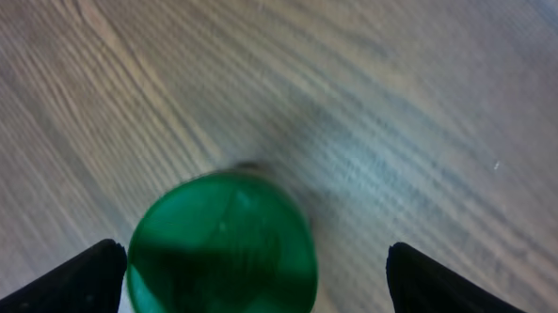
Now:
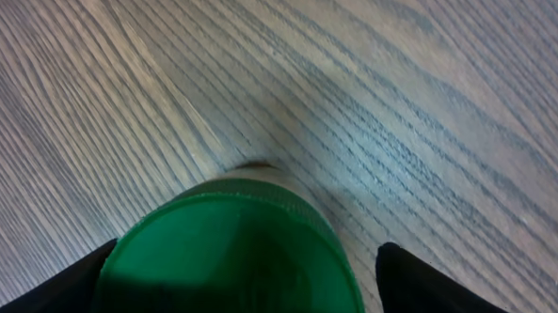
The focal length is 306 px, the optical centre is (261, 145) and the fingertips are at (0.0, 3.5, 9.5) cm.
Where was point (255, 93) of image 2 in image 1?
[246, 110]
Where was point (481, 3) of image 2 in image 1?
[425, 33]
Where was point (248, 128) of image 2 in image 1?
[241, 138]
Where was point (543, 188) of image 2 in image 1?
[481, 180]
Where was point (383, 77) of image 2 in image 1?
[350, 94]
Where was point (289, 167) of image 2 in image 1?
[276, 169]
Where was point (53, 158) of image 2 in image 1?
[79, 168]
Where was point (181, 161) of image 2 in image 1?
[186, 166]
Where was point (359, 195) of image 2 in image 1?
[334, 190]
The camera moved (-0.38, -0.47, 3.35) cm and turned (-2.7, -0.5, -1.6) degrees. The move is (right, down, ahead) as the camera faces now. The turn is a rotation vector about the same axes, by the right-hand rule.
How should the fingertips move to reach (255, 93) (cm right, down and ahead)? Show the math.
Match in image 1: (246, 110)
Lens distortion: small
Without the rotation = (246, 110) rotated by (2.7, 0.5, 1.6) degrees = (250, 95)
Shift in x = 250 − 255 = -5 px, too small to triangulate
Depth ≈ 15.5 cm
Right of the camera = (x − centre x) × depth / focal length = (255 − 261) × 15.5 / 306 = -0.3 cm
Down from the camera = (y − centre y) × depth / focal length = (93 − 145) × 15.5 / 306 = -2.6 cm
Offset = (right, down, depth) − fingertips = (-0.3, -2.6, 15.5) − (0.0, 3.5, 9.5) = (-0.3, -6.1, 6.0) cm
Would the fingertips close on that exact spot? no
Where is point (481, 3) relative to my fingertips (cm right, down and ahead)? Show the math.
Match in image 1: (425, 33)
Lens distortion: small
Without the rotation = (425, 33) rotated by (2.7, 0.5, 1.6) degrees = (435, 21)
Shift in x = 435 − 481 = -46 px
Pixels from centre = 435 − 261 = 174 px
Depth = (focal length × move right − pixels from centre × move ahead) / shift = (306 × (-0.38) − 174 × 3.35) / (-46) = (-116.28 − 582.9) / (-46) = -699.18 / (-46) = 15.2 cm
Right of the camera ≈ 11.1 cm
Down from the camera ≈ -7.1 cm
Offset = (right, down, depth) − fingertips = (11.1, -7.1, 15.2) − (0.0, 3.5, 9.5) = (11.1, -10.6, 5.7) cm
Would the fingertips close on that exact spot? no
